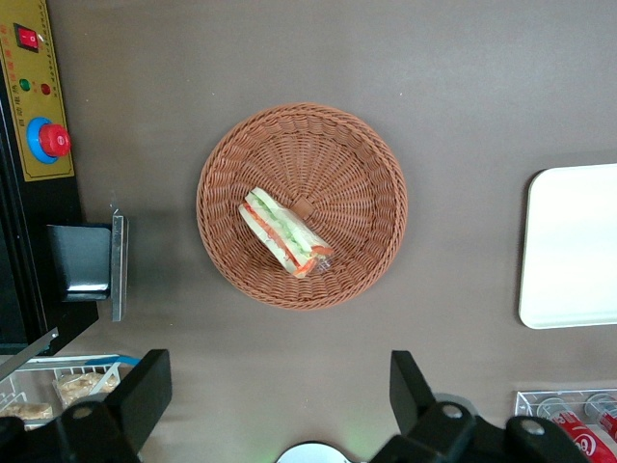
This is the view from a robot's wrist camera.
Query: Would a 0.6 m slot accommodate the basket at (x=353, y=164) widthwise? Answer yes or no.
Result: yes
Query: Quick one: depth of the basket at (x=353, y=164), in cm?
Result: About 54.4 cm.
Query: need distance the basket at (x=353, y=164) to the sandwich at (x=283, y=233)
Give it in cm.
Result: I'd say 14.7 cm.
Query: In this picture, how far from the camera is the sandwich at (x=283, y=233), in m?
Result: Its depth is about 0.499 m.
